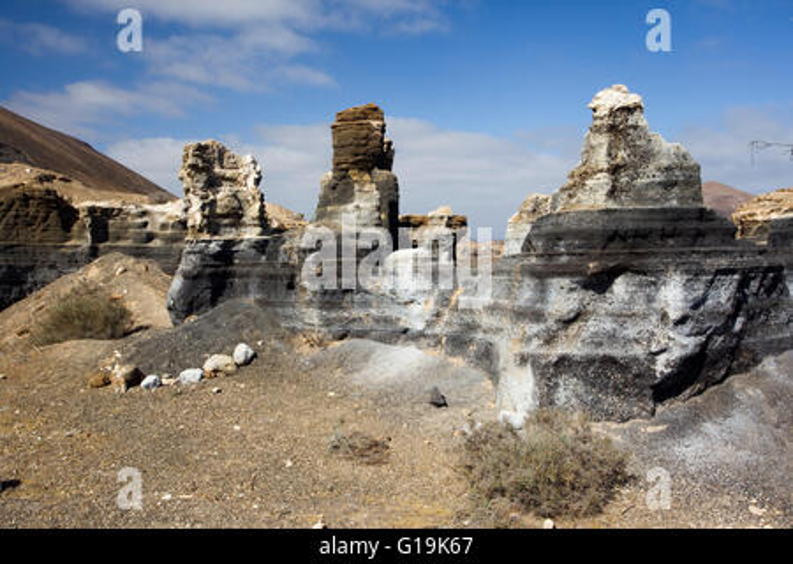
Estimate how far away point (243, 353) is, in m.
7.156
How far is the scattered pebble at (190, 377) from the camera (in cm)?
674.2
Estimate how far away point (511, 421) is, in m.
4.316
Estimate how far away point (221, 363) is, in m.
6.971
